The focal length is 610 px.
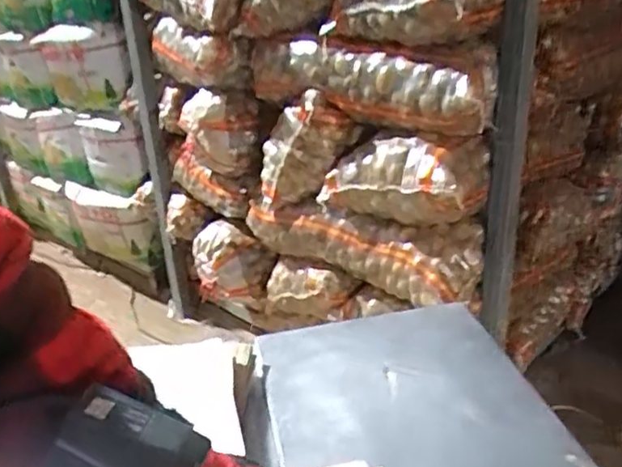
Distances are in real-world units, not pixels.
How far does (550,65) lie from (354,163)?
47.7cm

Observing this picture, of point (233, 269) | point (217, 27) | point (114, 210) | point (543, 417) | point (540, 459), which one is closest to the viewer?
point (540, 459)

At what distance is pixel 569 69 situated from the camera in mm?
1477

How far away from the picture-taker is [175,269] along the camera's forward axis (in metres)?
2.486

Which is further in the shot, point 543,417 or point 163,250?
point 163,250

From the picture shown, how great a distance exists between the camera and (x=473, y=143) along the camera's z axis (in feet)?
4.371

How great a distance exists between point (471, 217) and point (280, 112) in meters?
0.586

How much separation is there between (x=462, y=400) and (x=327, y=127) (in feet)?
2.839

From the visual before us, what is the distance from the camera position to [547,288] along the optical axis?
1.678m

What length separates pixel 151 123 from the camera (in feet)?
7.420

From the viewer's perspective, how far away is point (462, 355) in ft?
2.747

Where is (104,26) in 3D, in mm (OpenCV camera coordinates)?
(-799, -802, 2361)

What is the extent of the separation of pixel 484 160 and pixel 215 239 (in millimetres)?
936

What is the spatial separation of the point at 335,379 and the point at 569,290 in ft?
3.889

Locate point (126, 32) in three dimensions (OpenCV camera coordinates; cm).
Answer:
(-68.5, -74.5, 226.7)

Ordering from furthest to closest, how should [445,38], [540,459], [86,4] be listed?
[86,4], [445,38], [540,459]

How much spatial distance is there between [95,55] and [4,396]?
2412 millimetres

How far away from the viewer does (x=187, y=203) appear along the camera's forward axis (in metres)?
2.220

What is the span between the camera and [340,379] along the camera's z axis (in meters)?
0.841

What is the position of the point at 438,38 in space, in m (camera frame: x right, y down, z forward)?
(0.240, -0.365, 1.149)

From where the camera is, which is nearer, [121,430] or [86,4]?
[121,430]

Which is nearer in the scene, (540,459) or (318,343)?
(540,459)

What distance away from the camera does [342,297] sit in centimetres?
161.9
